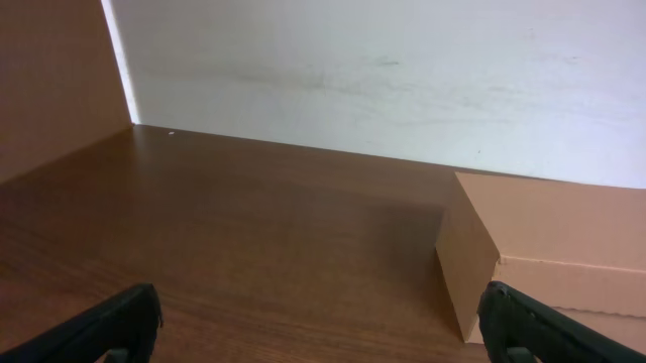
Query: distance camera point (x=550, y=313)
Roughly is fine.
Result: 7 cm
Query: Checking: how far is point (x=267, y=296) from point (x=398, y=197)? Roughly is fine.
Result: 26 cm
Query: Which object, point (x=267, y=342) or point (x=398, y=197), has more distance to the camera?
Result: point (x=398, y=197)
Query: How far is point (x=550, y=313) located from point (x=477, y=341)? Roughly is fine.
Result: 25 cm
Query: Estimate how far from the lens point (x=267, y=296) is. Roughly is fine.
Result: 31 cm
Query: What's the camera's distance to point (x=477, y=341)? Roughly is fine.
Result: 28 cm
